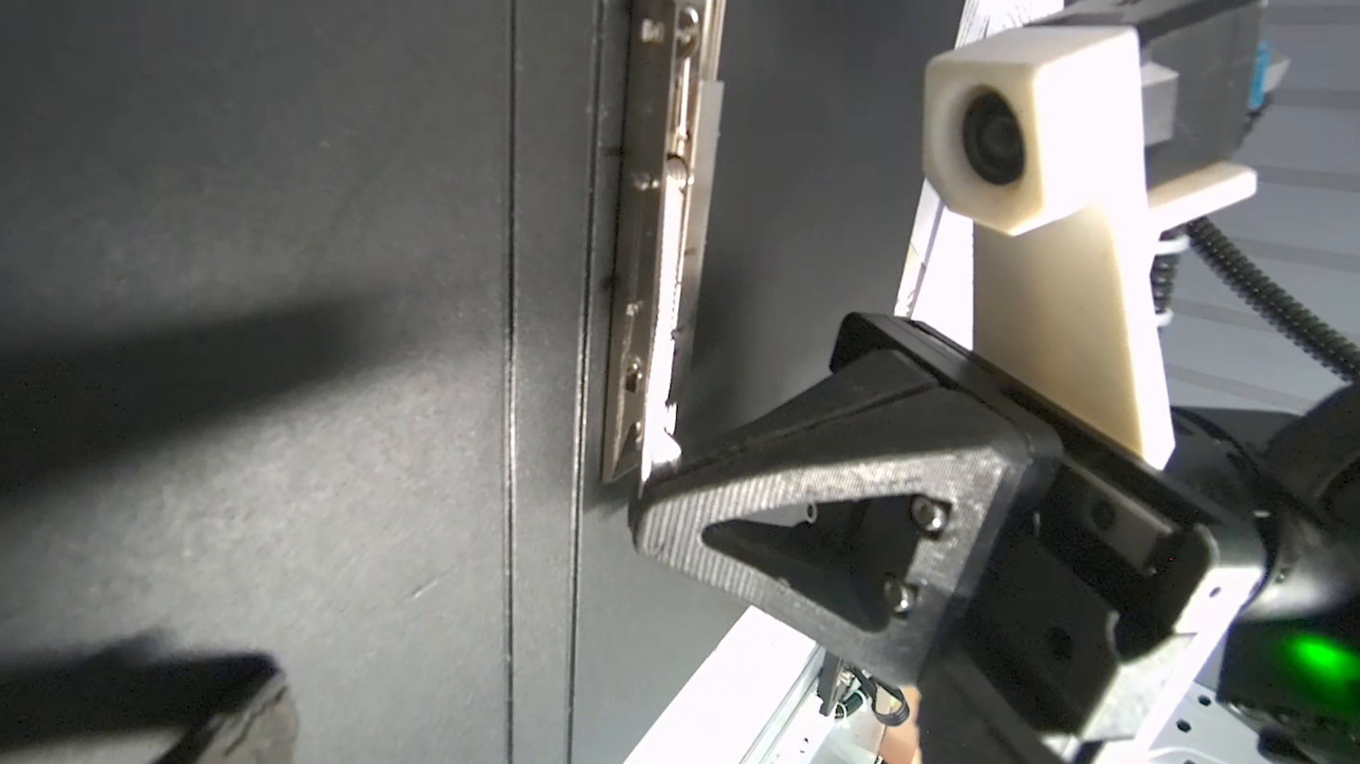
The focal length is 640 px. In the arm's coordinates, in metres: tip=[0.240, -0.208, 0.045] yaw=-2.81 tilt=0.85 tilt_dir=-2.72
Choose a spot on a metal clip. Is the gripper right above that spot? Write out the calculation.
Metal clip: pixel (673, 44)
Spot straight below the gripper: (443, 583)
Gap right in the image: about 0.051 m
Gap up in the image: about 0.085 m
Image right, in the arm's axes = (cos(yaw), sin(yaw)) = (cos(-2.81), sin(-2.81)) = (-0.946, -0.326)
Image up, in the arm's axes = (-sin(yaw), cos(yaw)) = (0.326, -0.946)
Move = gap right * image right + gap up * image up = 0.051 * (-0.946, -0.326) + 0.085 * (0.326, -0.946) = (-0.021, -0.097) m
Target = tip + move = (0.240, -0.208) + (-0.021, -0.097) = (0.219, -0.305) m
Length of the move = sqrt((-0.021)^2 + (-0.097)^2) = 0.099 m
Lined up (within 0.02 m)? 0.099 >= 0.02, so no
